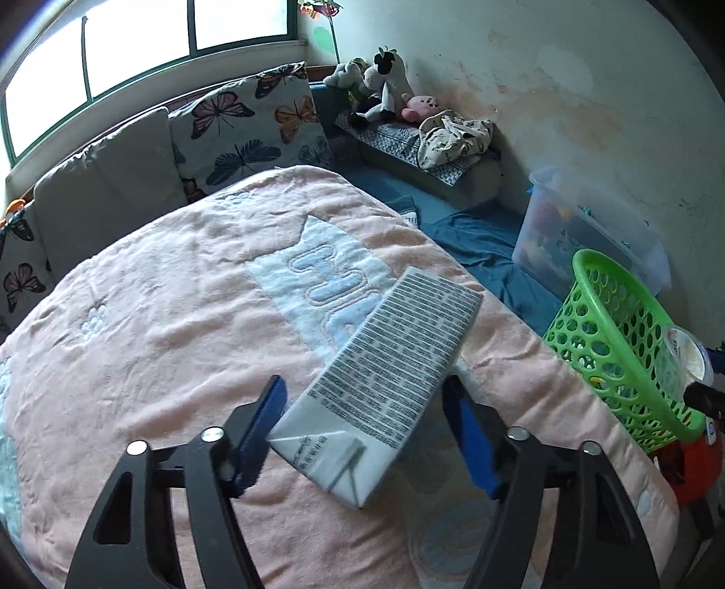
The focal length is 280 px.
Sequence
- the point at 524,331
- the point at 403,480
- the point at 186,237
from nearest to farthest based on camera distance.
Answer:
the point at 403,480 → the point at 524,331 → the point at 186,237

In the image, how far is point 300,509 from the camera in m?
0.115

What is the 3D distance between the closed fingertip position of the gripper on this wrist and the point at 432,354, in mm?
42

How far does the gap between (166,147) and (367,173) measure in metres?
0.747

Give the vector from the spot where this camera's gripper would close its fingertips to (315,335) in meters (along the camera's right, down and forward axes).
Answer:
(-0.031, -0.017, 0.055)

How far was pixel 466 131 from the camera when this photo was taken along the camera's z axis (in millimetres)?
714

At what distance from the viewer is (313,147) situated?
919mm

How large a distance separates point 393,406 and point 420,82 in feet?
4.112

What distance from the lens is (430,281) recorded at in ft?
0.428

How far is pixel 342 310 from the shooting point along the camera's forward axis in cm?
19.9

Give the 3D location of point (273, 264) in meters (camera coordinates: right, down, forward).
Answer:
(-0.074, -0.037, 0.227)

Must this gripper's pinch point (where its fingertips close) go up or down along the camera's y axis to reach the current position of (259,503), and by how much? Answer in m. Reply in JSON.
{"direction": "down", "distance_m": 0.069}

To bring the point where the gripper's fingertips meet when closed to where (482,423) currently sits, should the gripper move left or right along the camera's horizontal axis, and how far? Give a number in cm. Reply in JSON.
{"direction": "right", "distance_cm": 3.9}

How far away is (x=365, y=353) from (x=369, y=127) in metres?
1.128

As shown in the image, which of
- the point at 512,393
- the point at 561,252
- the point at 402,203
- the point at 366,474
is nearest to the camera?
the point at 366,474

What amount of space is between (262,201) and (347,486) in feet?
1.000

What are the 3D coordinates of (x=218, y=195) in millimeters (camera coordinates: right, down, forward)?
(-188, -150, 313)

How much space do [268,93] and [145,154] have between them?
462 millimetres

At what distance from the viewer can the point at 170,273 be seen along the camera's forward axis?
8.59 inches

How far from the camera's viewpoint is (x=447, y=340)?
0.355 ft

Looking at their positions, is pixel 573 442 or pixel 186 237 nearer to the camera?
pixel 573 442

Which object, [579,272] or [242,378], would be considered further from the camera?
[579,272]

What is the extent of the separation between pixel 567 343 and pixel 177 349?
1.106ft

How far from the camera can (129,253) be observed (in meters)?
0.239

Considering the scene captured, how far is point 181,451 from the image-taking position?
0.066m

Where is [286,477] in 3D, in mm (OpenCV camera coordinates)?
(-40, 91, 126)

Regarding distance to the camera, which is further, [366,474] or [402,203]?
[402,203]
